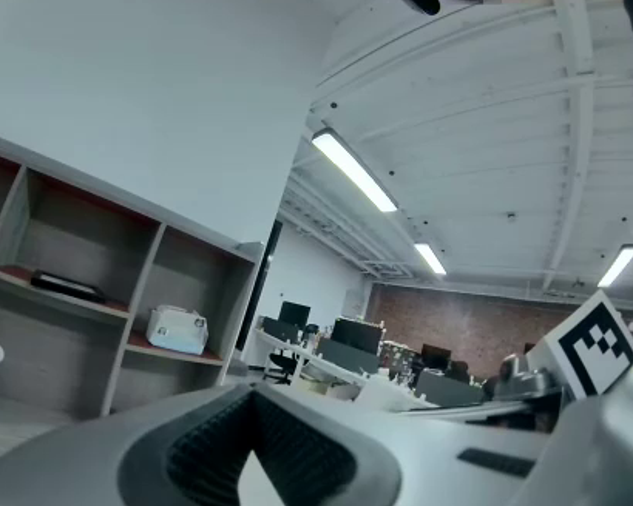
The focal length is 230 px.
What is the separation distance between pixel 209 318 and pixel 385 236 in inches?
155.00

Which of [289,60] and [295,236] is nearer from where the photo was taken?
[289,60]

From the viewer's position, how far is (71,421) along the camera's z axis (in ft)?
0.876

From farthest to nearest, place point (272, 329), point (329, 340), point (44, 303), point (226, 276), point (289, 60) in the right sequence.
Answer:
point (272, 329), point (329, 340), point (289, 60), point (226, 276), point (44, 303)

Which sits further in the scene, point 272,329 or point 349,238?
point 349,238

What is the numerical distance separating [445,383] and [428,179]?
2015 mm

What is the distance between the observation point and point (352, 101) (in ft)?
6.032

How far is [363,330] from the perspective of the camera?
2540 millimetres

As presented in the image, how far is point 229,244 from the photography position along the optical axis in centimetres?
64.6

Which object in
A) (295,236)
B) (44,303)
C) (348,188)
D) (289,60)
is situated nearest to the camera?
(44,303)

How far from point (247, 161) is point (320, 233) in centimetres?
368.4

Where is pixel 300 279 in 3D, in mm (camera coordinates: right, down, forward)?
(-291, 504, 4370)

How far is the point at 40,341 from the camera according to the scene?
0.872 ft

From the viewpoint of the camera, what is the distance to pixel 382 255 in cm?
466.2

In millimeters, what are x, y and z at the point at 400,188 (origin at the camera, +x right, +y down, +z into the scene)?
(1037, -774, 2885)

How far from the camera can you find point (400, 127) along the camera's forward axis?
6.547ft

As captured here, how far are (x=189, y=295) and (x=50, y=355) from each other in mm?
398

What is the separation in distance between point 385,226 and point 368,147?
1.695 m

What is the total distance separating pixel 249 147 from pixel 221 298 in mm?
497

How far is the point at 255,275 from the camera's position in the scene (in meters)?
0.585

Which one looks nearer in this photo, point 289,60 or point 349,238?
point 289,60

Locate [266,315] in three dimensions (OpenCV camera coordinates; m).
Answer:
(-0.824, 1.069, 3.809)

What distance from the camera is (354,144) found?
221.2 centimetres
